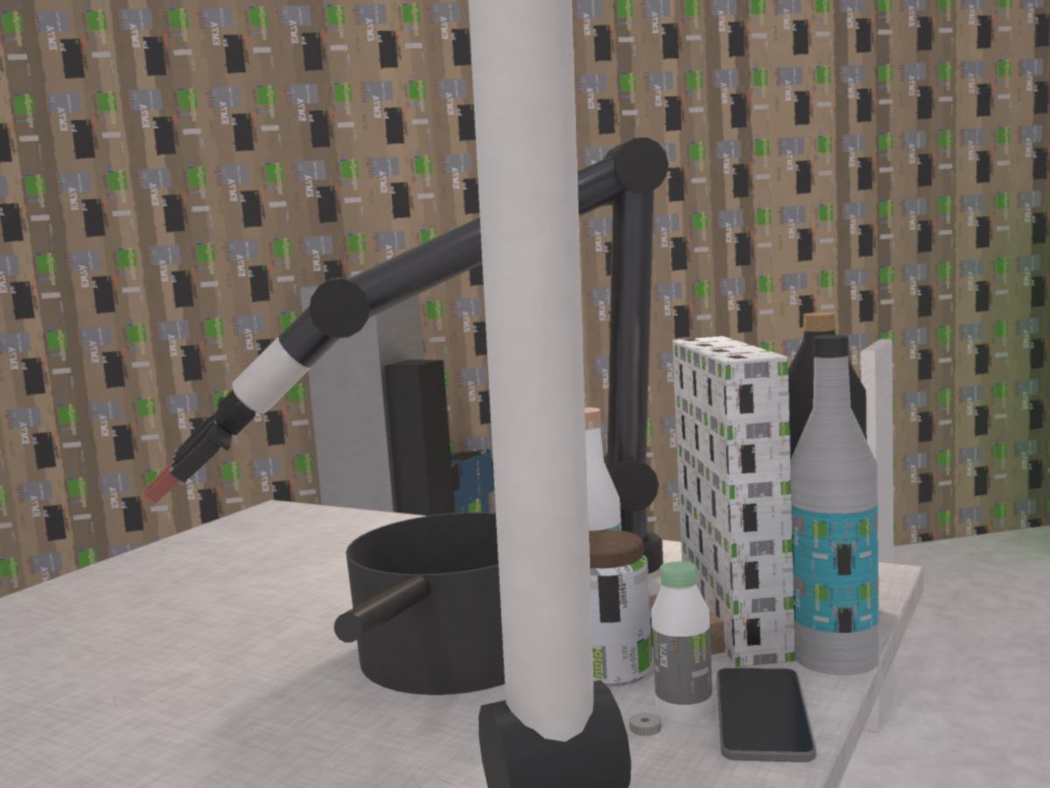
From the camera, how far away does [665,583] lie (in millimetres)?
806

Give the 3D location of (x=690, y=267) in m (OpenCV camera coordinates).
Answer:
(0.579, -0.442, 3.397)

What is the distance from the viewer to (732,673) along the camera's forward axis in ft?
2.86

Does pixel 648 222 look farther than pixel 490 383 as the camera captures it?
Yes

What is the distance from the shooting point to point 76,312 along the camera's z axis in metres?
3.03

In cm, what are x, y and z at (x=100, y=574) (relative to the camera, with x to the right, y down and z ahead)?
(-56.8, 24.2, 130.1)

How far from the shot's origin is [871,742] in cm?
232.8

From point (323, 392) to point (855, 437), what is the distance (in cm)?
234.1

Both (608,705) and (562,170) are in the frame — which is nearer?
(562,170)

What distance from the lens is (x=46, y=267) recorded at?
2997 millimetres

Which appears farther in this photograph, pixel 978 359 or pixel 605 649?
pixel 978 359

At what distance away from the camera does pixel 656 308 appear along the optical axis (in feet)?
11.13

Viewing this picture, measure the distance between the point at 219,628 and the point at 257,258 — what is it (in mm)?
2206

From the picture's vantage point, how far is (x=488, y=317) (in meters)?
0.50

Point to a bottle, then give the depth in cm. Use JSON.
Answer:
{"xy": [682, 646], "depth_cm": 79.8}

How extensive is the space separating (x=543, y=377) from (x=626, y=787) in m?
0.24

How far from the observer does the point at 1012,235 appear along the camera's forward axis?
3.62 m

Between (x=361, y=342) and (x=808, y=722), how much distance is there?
7.470 ft

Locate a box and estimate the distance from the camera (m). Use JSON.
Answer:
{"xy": [737, 491], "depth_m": 0.876}
